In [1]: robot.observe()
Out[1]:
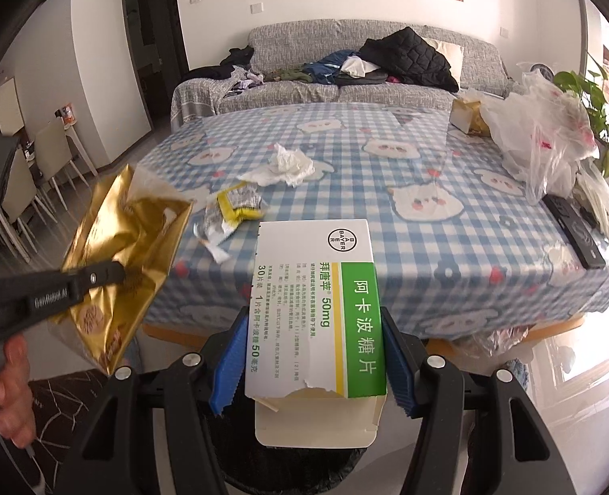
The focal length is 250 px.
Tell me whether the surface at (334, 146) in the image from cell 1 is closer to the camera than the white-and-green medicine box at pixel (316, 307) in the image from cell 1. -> No
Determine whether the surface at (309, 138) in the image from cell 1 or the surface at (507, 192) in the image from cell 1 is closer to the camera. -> The surface at (507, 192) in the image from cell 1 is in front.
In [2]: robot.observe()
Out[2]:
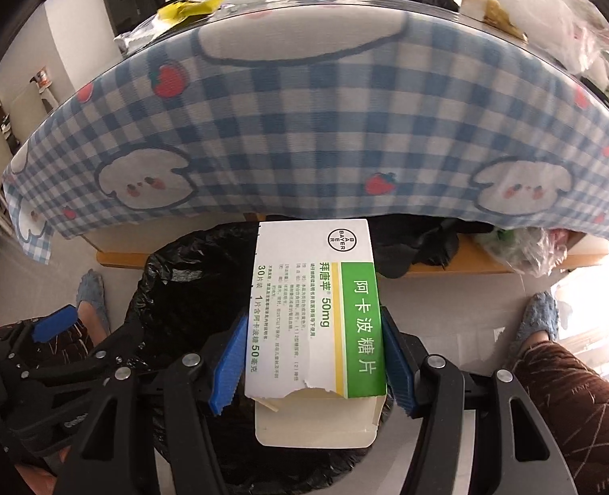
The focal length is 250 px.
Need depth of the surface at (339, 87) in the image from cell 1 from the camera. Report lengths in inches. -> Roughly 41.5 inches.
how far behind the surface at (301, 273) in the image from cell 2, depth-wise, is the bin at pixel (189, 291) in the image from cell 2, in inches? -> 6.4 inches more distance.
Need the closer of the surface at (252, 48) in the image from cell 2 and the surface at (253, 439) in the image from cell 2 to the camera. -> It's the surface at (252, 48) in the image from cell 2.
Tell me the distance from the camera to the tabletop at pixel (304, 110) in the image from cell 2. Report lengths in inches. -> Maybe 4.7 inches.
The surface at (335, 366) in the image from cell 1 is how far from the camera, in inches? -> It's 3.5 inches away.
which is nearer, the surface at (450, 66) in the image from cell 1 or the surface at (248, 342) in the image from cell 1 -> The surface at (248, 342) in the image from cell 1 is nearer the lens.
